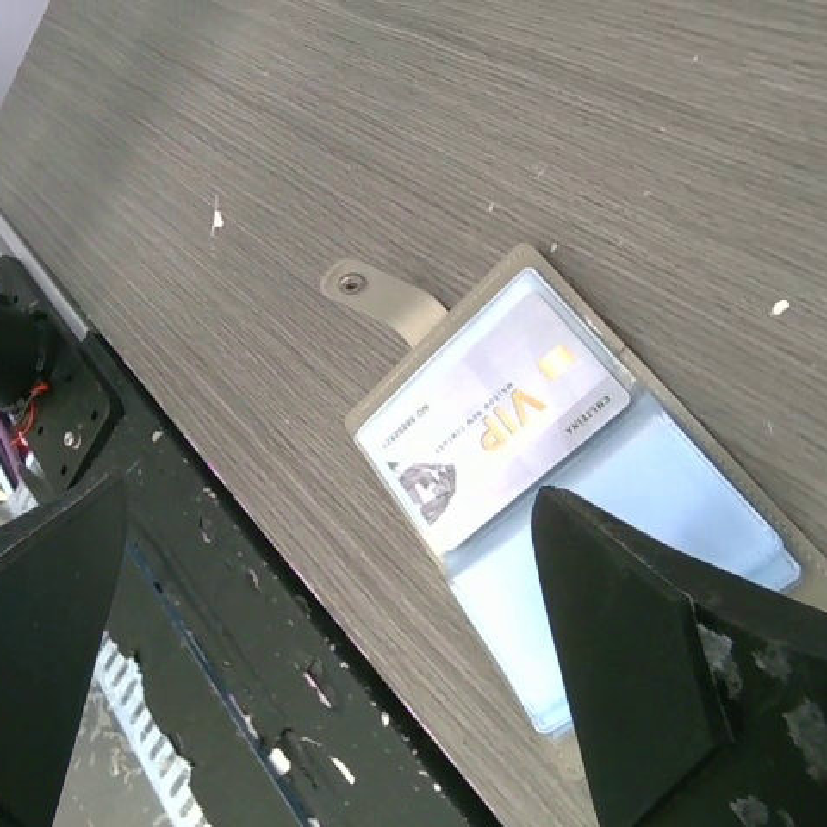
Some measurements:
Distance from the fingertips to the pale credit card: 5 inches.
